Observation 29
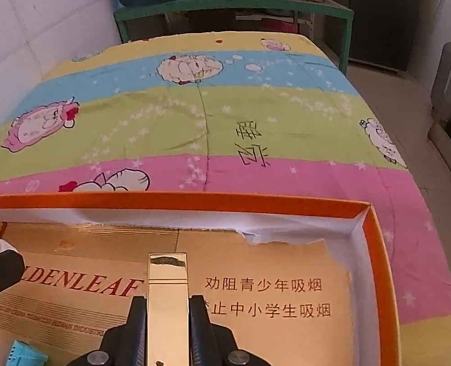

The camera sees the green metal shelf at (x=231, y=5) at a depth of 78.5 cm.
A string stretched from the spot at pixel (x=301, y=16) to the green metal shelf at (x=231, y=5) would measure 119.9 cm.
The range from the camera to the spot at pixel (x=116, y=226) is 16.6 cm.
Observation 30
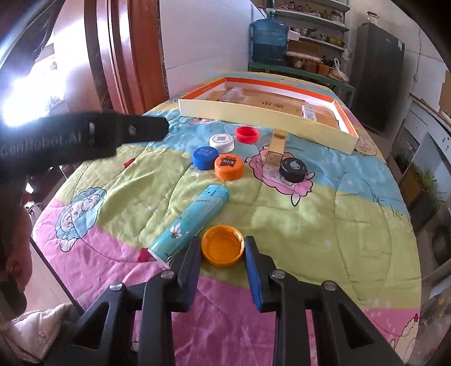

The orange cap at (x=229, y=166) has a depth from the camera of 16.8 cm.
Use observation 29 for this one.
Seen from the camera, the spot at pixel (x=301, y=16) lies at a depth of 167.1 cm.
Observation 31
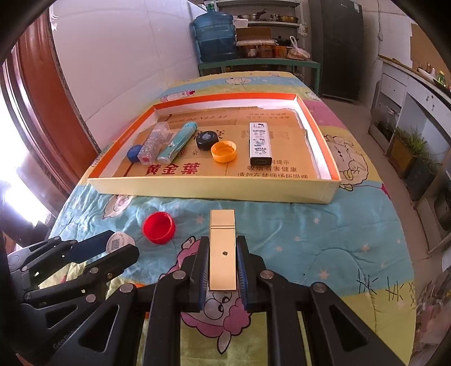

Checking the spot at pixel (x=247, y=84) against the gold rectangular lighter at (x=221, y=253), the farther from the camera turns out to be the spot at pixel (x=247, y=84).
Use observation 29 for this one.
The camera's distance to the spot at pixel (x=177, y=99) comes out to 28.5 cm.
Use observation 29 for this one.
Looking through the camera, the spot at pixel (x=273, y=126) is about 24.7 cm away.
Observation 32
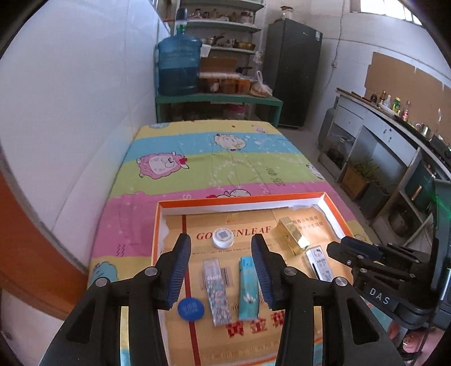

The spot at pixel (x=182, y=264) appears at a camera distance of 9.5 cm.
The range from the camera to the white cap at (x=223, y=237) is 23.0 cm.
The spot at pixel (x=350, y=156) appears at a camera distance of 109.9 cm.
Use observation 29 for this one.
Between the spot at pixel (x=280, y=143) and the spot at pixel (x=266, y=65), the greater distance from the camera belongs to the spot at pixel (x=266, y=65).
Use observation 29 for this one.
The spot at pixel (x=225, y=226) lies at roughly 16.1 cm from the camera.
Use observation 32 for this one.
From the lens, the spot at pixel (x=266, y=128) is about 59.8 cm away.
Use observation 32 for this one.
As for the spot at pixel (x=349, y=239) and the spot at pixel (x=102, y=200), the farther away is the spot at pixel (x=102, y=200).
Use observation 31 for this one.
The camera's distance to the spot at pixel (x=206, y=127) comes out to 25.4 cm.
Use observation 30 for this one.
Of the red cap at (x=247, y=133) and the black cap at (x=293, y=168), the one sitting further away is the red cap.
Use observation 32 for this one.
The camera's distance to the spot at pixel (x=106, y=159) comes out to 30.5 cm.
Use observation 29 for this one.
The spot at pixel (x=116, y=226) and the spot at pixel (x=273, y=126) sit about 16.0 cm from each other.
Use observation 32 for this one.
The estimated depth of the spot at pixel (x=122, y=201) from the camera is 27.9 cm.
